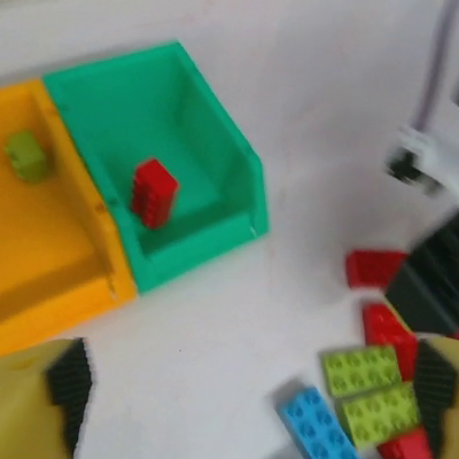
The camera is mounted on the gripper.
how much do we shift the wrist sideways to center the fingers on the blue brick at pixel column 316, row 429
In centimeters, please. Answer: right by 5.2 centimeters
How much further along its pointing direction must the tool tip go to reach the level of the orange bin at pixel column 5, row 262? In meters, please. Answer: 0.222 meters
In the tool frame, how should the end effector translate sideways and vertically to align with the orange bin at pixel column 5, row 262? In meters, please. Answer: left by 0.188 meters, then down by 0.128 meters
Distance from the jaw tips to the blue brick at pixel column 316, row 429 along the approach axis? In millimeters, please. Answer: 153 millimeters
